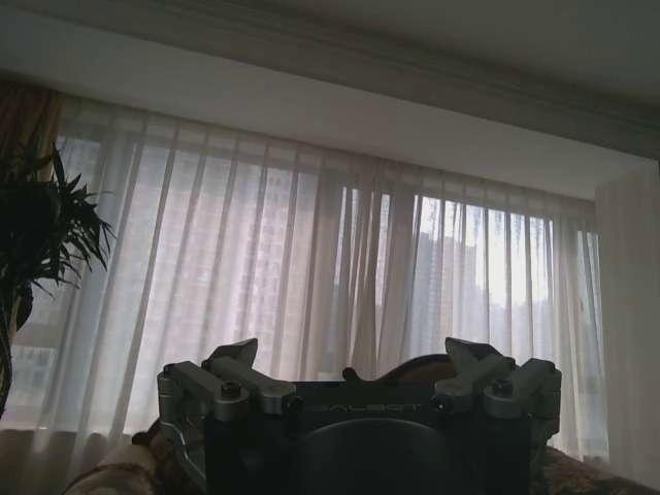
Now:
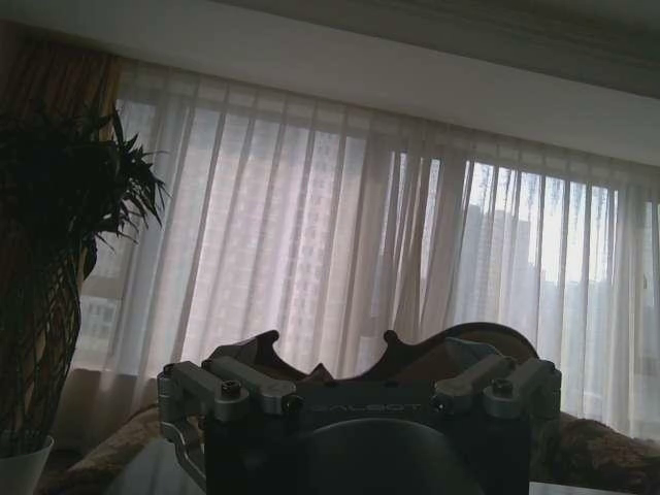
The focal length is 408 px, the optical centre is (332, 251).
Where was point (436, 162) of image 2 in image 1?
[386, 197]
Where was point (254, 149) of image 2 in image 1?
[205, 183]
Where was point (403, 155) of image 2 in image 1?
[355, 190]
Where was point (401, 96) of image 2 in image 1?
[351, 135]
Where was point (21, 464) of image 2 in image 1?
out of view
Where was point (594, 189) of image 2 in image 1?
[531, 220]
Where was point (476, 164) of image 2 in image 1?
[424, 198]
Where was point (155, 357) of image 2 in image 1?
[99, 408]
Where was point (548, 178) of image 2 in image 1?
[490, 211]
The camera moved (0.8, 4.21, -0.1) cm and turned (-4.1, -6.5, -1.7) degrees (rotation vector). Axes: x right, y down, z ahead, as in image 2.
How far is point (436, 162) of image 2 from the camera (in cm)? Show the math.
Match in image 1: (386, 197)
Lens distortion: small
With the camera's turn undone = (386, 197) rotated by (4.1, 6.5, 1.7) degrees = (437, 168)
Shift in y = 168 − 162 = 6 px, too small to triangulate
Depth ≈ 270.9 cm
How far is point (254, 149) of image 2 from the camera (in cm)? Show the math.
Match in image 1: (205, 183)
Lens distortion: small
With the camera's turn undone = (205, 183) rotated by (4.1, 6.5, 1.7) degrees = (255, 152)
Shift in y = 152 − 149 = 3 px, too small to triangulate
Depth ≈ 253.3 cm
